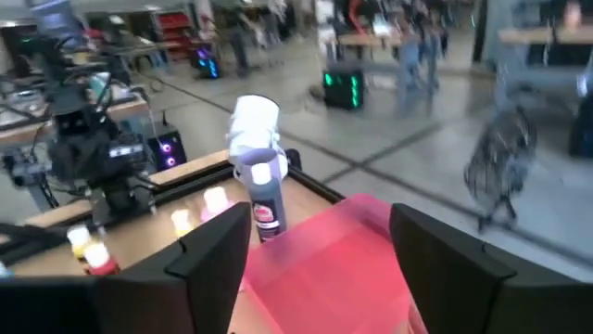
Is the pink tray near [323, 250] nearer to the camera than the point at [478, 282], or the other way round?
The point at [478, 282] is closer.
Which is further off, the point at [363, 307] or the point at [108, 157]?
The farther one is the point at [108, 157].
For this image, is the point at [360, 161] less than 190 cm away from the camera? Yes or no?
No
Order the point at [280, 249] and the point at [177, 75] by distance to the camera: which is closest?
The point at [280, 249] is closer to the camera.
